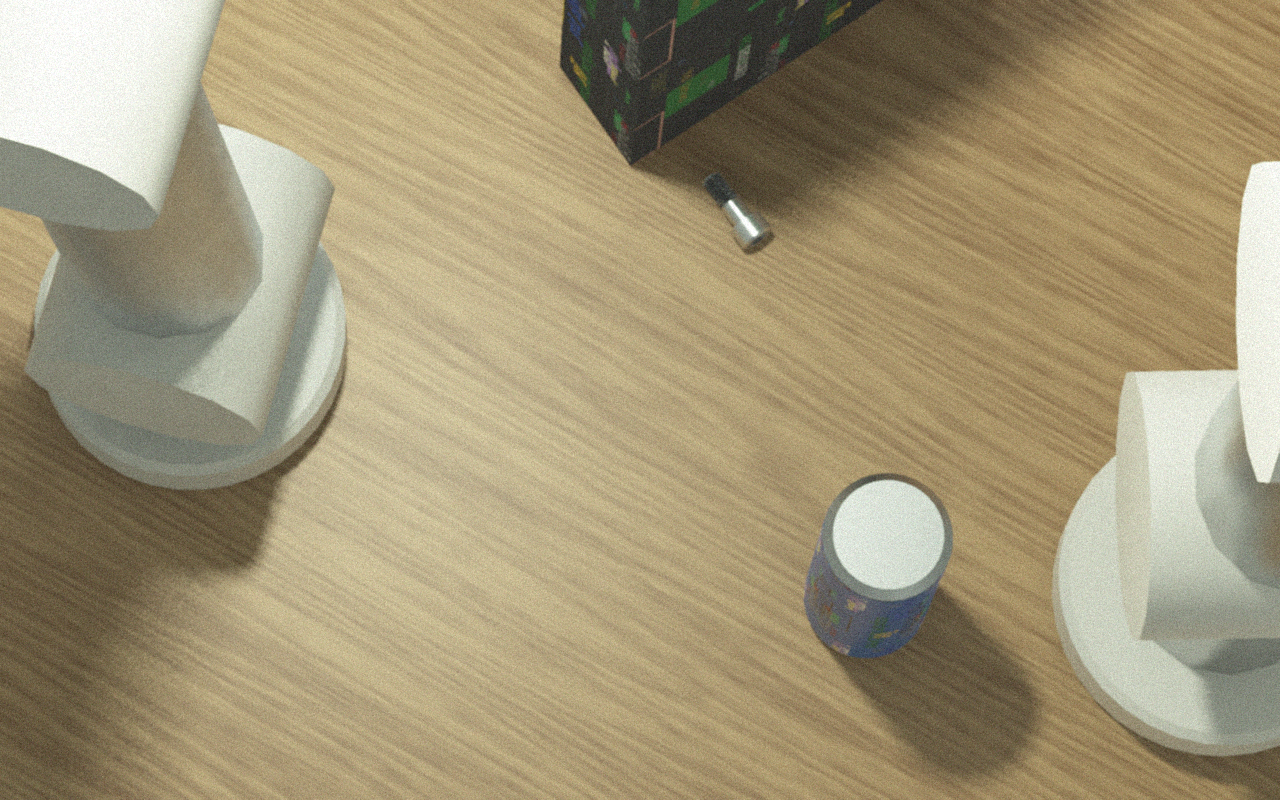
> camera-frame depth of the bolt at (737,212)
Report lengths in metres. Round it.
Roughly 2.3 m.
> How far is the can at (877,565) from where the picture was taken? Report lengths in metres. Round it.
Around 2.1 m.
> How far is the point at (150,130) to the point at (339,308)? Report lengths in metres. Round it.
Best guess: 0.4 m.
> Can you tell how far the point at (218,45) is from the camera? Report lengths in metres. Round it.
Roughly 2.3 m.
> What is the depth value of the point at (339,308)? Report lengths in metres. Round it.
That's 2.3 m.
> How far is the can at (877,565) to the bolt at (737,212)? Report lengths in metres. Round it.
I'd say 0.2 m.
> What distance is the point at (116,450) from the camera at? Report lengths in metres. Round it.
2.2 m from the camera.
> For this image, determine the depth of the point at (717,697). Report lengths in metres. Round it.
2.3 m from the camera.
